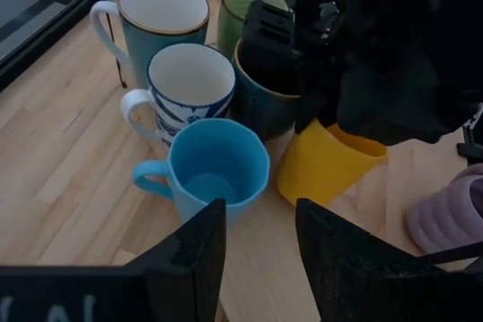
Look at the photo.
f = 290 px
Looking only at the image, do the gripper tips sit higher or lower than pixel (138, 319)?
higher
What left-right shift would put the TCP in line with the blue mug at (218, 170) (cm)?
3.4cm left
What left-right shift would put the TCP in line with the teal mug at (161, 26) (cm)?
8.5cm left
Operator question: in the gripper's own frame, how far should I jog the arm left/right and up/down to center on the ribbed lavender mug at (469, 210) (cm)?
25.0cm right; 10.5cm down
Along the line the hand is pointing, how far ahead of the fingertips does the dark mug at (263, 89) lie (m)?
0.182m
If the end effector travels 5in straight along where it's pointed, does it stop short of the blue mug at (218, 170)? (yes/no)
yes
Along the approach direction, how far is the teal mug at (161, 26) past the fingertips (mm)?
208mm
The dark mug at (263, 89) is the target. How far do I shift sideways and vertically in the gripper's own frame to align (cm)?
1.2cm right; 2.8cm up
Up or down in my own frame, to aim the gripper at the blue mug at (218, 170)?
down
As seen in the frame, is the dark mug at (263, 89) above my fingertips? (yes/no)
yes
